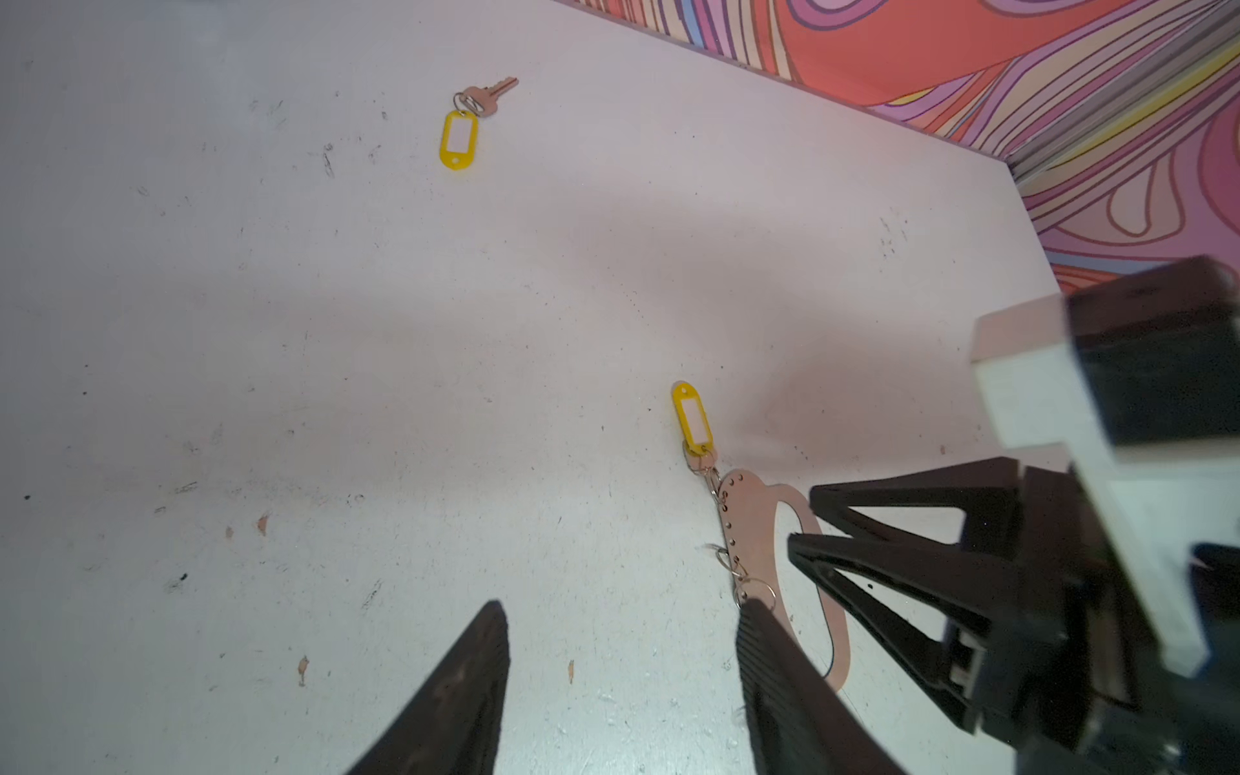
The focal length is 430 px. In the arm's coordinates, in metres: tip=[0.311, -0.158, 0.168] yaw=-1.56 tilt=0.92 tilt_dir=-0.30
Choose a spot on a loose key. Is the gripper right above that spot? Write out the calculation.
Loose key: at (480, 101)
Spot straight below the gripper: (510, 597)
Gap right in the picture ≈ -0.051 m
Gap up in the picture ≈ 0.315 m
Picture right, in the arm's axes = (cos(yaw), sin(yaw)) = (cos(-1.56), sin(-1.56)) = (0.011, -1.000)
Picture up, in the arm's axes = (-sin(yaw), cos(yaw)) = (1.000, 0.011)
Move = gap right · picture right + gap up · picture up = -0.051 · (0.011, -1.000) + 0.315 · (1.000, 0.011) = (0.314, 0.054) m
Target = tip + move = (0.311, -0.158) + (0.314, 0.054) = (0.625, -0.104) m
Length of the move = √(0.314² + 0.054²) = 0.319 m
Lined up (within 0.02 m)? 0.319 ≥ 0.02, so no
